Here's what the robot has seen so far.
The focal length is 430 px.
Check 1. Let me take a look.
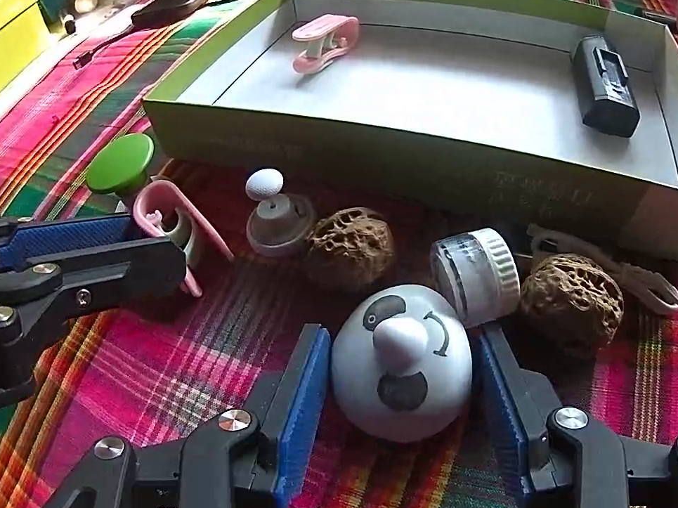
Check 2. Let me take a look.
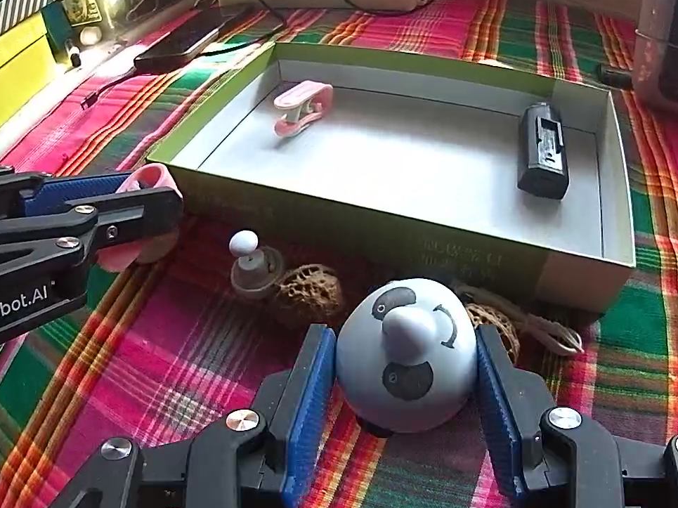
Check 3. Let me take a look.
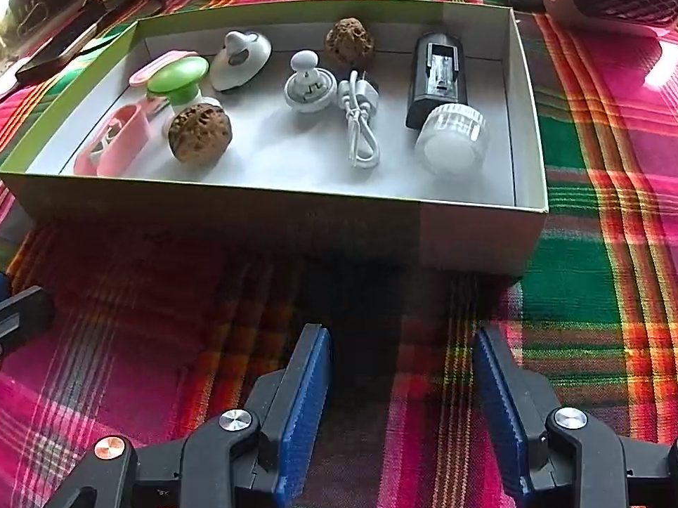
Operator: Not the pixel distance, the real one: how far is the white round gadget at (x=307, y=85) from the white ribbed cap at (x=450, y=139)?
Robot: approx. 3.1 inches
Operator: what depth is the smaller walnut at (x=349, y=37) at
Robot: approx. 7.9 inches
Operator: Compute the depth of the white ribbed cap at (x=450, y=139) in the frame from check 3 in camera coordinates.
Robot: approx. 6.1 inches
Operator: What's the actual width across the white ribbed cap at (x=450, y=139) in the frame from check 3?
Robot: approx. 1.0 inches
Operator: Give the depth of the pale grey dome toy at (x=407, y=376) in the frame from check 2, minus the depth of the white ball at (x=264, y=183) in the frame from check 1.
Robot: -1.1 inches
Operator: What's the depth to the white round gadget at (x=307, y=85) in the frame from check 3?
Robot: approx. 7.6 inches
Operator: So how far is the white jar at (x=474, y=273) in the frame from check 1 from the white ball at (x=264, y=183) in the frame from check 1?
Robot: approx. 2.7 inches
